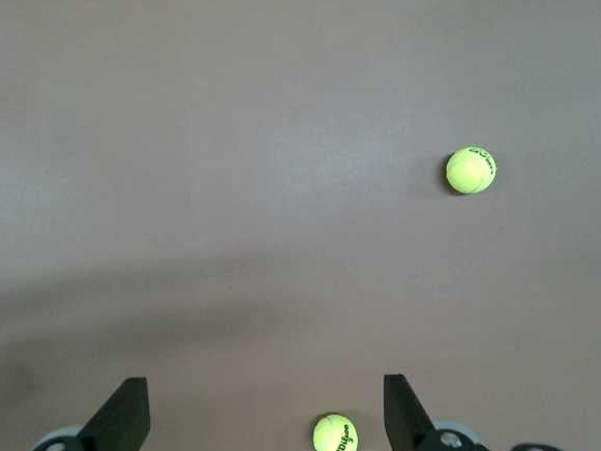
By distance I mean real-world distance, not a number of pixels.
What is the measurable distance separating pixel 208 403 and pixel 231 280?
20.4 cm

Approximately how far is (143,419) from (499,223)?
2.010 feet

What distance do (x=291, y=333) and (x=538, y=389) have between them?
417 mm

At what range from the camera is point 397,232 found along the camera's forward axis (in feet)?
2.04

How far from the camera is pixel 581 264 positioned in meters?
0.64

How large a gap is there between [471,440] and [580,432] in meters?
0.76

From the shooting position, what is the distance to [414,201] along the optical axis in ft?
2.04

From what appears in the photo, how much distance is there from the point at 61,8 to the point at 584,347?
0.96 m

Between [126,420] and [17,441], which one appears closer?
[126,420]

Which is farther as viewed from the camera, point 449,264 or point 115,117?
point 449,264

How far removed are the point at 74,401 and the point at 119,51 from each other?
54.5 centimetres

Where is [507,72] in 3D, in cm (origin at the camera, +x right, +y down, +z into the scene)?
(31.3, -23.1, 61.3)

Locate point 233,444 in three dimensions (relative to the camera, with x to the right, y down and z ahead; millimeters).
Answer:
(-109, 355, 634)

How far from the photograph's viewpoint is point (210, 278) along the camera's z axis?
0.61 m

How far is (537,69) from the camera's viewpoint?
0.61 meters

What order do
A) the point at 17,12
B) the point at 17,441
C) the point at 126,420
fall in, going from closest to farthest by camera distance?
the point at 126,420
the point at 17,12
the point at 17,441

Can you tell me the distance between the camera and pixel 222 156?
1.975ft

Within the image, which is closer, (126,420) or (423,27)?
(126,420)

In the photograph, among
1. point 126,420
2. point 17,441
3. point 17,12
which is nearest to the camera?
point 126,420

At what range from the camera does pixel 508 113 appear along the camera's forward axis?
617mm

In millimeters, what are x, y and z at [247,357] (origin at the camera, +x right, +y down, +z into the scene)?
(-83, 208, 625)

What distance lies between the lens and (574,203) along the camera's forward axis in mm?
631

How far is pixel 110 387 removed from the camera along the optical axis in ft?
2.03
